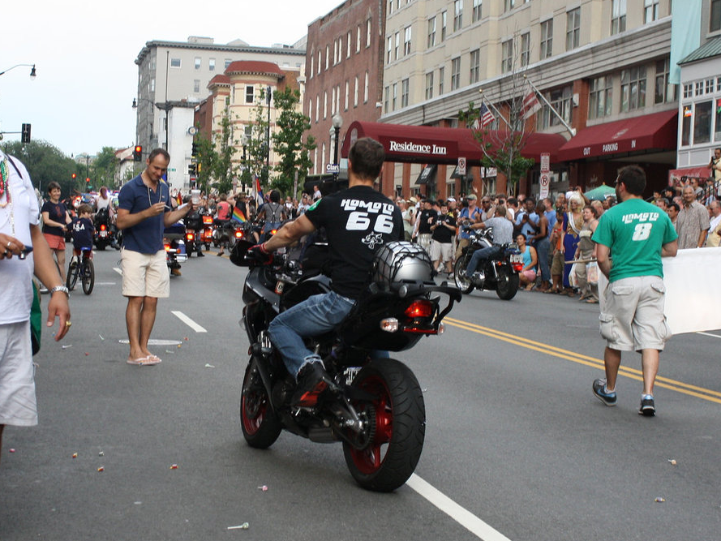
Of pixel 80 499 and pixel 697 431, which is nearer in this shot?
pixel 80 499

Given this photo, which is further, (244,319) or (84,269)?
(84,269)

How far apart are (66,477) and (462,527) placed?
7.84 feet

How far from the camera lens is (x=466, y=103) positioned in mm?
55631

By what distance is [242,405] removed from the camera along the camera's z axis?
8.07 metres

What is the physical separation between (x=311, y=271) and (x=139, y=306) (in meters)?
5.34

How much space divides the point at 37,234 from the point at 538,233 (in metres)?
21.5

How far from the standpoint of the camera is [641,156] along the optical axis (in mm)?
41081

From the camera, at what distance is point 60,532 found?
5.75 meters

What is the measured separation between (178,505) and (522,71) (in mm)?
44926

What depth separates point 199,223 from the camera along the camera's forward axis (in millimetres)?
24646

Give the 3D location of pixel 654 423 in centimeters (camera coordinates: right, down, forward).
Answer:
(228, 119, 944)

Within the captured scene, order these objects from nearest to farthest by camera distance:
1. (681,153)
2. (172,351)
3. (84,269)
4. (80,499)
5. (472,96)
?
(80,499) → (172,351) → (84,269) → (681,153) → (472,96)

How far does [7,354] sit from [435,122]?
56338mm

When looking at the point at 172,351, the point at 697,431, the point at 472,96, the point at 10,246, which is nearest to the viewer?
the point at 10,246

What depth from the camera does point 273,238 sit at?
707 centimetres

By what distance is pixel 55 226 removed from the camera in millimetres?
17796

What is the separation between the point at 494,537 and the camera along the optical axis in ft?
19.3

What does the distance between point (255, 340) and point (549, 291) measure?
18.7 meters

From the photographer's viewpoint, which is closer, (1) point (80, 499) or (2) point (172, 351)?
(1) point (80, 499)

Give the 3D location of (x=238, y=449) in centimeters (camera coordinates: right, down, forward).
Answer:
(-80, 117, 784)

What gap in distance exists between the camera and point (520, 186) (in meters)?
48.6

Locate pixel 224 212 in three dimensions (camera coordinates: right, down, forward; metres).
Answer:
(-4.26, -1.80, 37.57)
